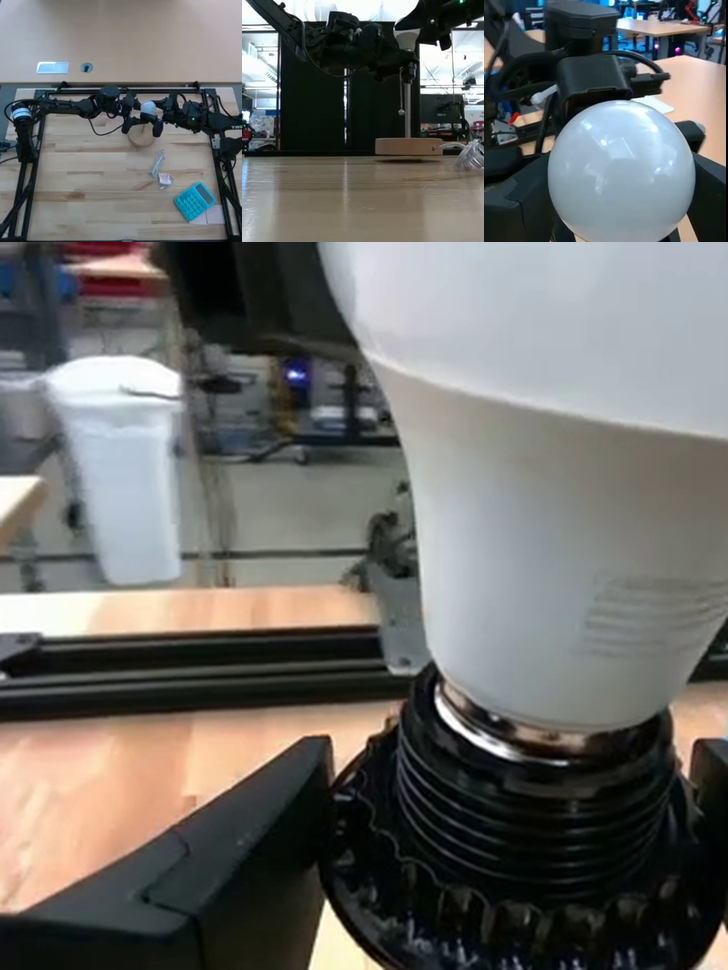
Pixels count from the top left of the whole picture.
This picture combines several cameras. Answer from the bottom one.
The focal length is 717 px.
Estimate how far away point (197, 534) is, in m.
2.514
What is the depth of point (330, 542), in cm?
265.5
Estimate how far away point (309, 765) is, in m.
0.093
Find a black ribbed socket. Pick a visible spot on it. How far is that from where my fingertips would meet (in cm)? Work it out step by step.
Where the fingertips would meet: pixel (516, 770), depth ≈ 11.0 cm
Black ribbed socket: pixel (510, 840), depth ≈ 8.3 cm
Ahead = object depth − fingertip depth = 8.3 − 11.0 = -2.7 cm
Right of the fingertips ≈ -0.3 cm
Down from the fingertips ≈ 0.4 cm
Total distance = √(ahead² + right² + down²) = √((-2.7)² + (-0.3)² + 0.4²) = 2.7 cm
